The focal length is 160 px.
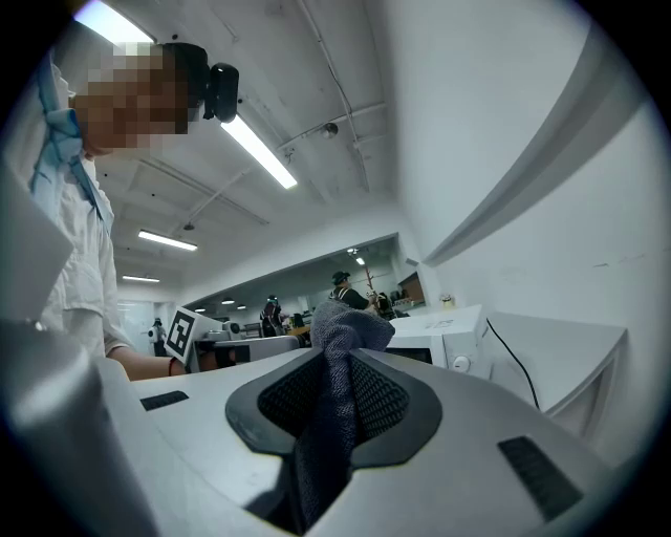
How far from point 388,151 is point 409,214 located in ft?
3.37

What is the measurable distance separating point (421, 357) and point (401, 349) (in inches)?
2.91

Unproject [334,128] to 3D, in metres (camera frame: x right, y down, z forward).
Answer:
(-0.016, -1.553, 1.389)

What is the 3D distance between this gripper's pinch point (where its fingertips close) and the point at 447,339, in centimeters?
38.1

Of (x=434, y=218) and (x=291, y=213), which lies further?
(x=291, y=213)

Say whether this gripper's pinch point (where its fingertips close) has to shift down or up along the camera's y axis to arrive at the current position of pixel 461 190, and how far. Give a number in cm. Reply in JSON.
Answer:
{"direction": "up", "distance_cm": 60.0}

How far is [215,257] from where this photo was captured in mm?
3808

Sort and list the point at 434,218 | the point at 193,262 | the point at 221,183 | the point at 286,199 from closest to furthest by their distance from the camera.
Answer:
the point at 434,218 → the point at 221,183 → the point at 286,199 → the point at 193,262

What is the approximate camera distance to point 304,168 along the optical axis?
2.28m

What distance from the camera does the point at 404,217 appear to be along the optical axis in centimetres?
262.3

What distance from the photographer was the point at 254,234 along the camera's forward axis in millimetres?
3529

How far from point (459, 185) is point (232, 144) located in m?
2.56

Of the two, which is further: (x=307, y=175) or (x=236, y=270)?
(x=236, y=270)

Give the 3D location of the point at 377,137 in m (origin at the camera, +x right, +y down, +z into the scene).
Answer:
(0.536, -1.717, 1.664)

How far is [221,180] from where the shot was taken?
2.02m

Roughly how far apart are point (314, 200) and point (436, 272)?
2.69m

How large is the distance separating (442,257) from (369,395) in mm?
2241

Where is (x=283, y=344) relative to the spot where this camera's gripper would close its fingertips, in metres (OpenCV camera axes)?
(-0.052, 0.030, 0.057)

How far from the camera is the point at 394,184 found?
7.998ft

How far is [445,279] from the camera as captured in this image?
1.94m

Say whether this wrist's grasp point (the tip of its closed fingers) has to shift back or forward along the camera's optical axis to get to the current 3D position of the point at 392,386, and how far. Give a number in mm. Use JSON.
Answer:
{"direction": "back", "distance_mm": 45}

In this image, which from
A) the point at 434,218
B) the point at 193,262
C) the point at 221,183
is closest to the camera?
the point at 434,218

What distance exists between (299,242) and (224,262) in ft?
7.47

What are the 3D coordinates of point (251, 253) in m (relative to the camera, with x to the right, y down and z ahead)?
(-2.016, -0.412, 3.476)

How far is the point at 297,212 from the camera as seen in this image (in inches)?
129.47

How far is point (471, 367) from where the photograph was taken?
278 millimetres

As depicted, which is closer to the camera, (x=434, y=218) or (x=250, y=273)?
(x=434, y=218)
